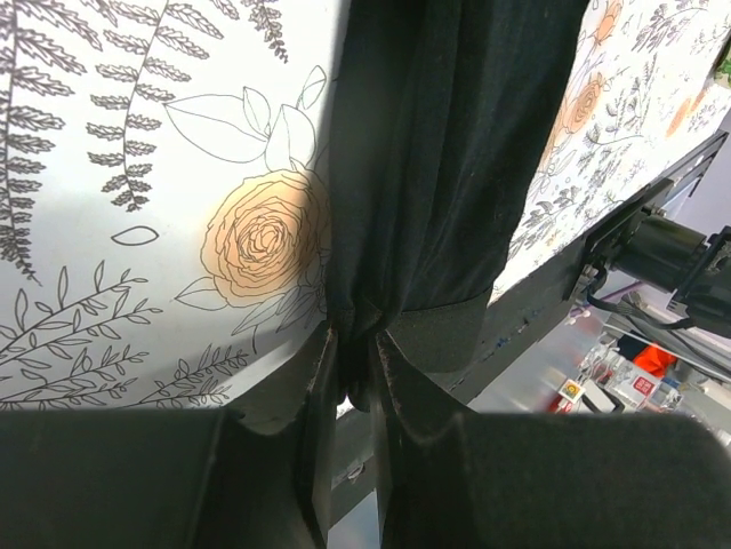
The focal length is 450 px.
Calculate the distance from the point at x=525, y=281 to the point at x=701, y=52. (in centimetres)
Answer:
approx. 21.1 centimetres
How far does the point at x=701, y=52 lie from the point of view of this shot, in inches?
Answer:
approx. 12.5 inches
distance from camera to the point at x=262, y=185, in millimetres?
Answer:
approx. 111 millimetres
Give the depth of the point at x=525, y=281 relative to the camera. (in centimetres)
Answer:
approx. 30.7 centimetres
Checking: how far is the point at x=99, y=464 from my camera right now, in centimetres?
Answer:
approx. 3.1 centimetres
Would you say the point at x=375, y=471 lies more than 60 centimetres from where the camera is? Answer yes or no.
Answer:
no
